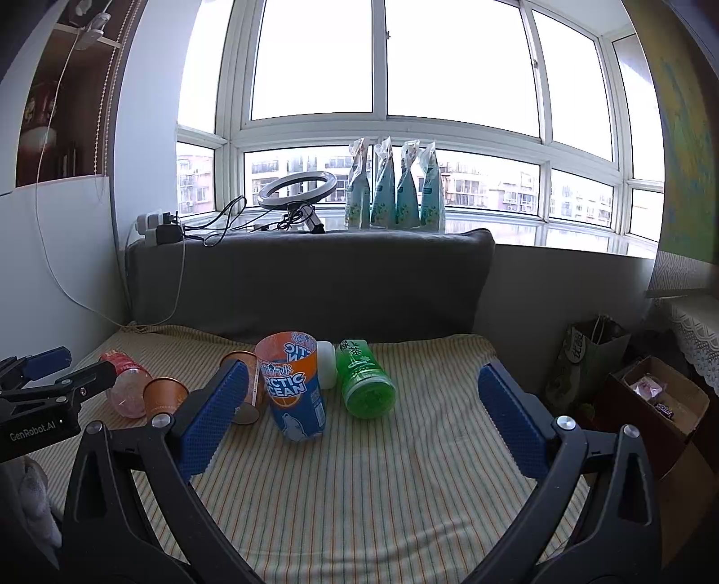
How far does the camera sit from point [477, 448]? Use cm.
26.5 cm
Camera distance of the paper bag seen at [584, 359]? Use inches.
19.0 in
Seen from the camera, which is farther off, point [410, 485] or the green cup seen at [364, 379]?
the green cup seen at [364, 379]
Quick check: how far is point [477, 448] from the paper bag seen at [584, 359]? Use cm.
45.3 cm
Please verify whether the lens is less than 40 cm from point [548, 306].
no
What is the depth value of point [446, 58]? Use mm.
998 mm
